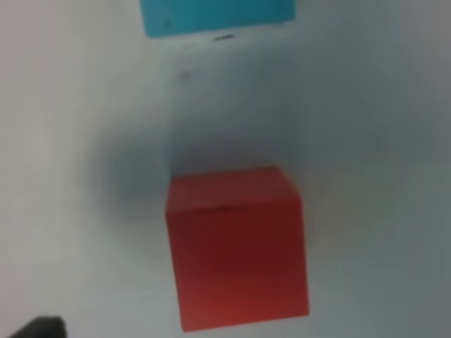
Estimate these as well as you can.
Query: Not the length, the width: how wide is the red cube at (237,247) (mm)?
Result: ~40 millimeters.
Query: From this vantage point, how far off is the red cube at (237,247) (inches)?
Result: ~6.1 inches.
